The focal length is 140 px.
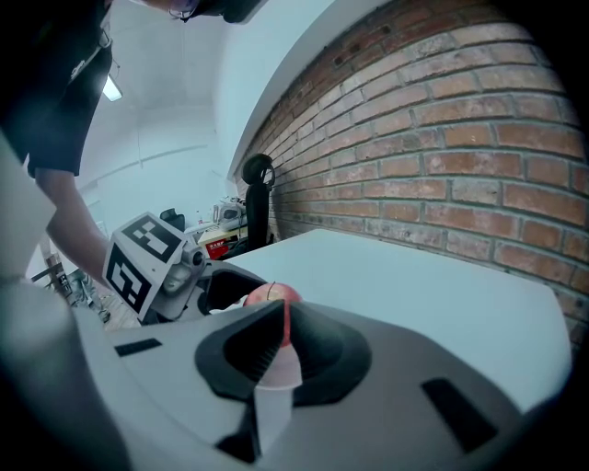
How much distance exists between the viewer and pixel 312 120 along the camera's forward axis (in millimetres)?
469

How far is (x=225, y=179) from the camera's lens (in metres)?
2.147

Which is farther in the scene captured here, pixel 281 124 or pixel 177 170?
pixel 177 170

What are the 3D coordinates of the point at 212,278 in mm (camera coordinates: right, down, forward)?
(-106, 59, 171)

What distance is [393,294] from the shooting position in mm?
204

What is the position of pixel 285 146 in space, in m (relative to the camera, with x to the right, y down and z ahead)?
(-0.024, -0.483, 0.690)

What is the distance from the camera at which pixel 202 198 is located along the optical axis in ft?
6.674

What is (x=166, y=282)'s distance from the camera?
105 millimetres

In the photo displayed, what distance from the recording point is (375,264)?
30.1 cm

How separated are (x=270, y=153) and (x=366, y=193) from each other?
738 mm

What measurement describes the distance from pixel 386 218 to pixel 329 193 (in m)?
0.247

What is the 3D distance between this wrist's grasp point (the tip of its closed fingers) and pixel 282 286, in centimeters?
4.5

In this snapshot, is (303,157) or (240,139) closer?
(303,157)

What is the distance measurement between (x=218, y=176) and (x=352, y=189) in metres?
2.353

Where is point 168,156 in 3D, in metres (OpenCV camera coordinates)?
(-1.954, -1.261, 1.650)

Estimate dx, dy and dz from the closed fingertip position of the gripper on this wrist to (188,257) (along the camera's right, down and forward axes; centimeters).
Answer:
(-10.7, -2.8, 2.9)

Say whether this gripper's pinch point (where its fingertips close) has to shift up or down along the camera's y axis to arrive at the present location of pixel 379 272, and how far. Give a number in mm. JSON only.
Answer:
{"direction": "down", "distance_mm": 29}

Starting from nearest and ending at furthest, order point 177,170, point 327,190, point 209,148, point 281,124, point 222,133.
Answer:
point 327,190 < point 281,124 < point 222,133 < point 177,170 < point 209,148

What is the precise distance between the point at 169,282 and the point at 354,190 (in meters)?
0.503

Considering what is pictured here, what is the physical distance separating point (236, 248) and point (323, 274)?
594 millimetres

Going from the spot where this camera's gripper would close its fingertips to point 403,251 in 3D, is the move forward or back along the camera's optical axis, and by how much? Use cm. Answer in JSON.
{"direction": "forward", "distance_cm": 20.5}

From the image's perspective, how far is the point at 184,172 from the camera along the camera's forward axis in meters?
1.829

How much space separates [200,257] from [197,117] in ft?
9.922

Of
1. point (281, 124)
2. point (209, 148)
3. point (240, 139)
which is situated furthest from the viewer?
point (209, 148)

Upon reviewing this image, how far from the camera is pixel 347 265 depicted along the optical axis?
0.328 metres

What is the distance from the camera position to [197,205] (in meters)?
2.011

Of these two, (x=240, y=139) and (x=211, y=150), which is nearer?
(x=240, y=139)
